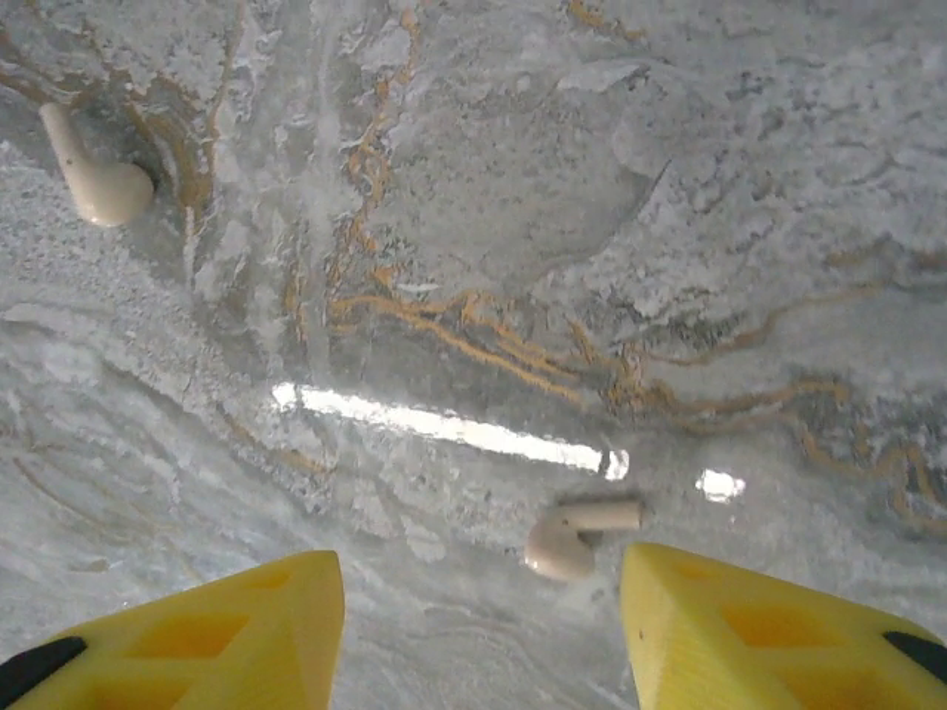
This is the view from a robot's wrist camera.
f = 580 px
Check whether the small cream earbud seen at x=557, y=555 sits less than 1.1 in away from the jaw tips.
nope
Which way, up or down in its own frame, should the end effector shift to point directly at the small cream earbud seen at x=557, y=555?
down
